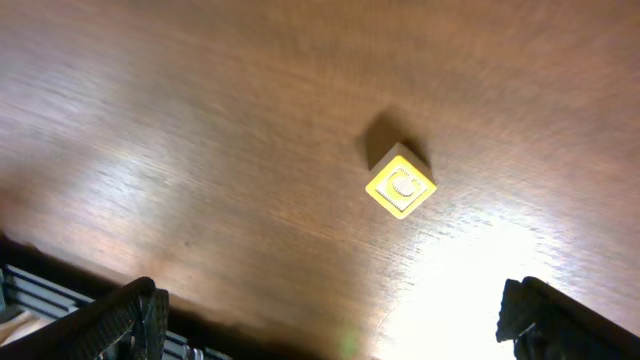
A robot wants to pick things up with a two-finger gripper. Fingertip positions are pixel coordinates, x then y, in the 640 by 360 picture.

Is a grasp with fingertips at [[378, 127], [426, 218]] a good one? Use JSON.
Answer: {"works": true}

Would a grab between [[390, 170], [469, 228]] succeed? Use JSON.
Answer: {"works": false, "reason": "finger_hits_object"}

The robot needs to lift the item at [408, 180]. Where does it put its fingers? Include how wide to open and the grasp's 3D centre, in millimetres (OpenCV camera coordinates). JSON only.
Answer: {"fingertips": [[368, 150], [430, 202]], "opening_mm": 54, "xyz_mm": [54, -2, 213]}

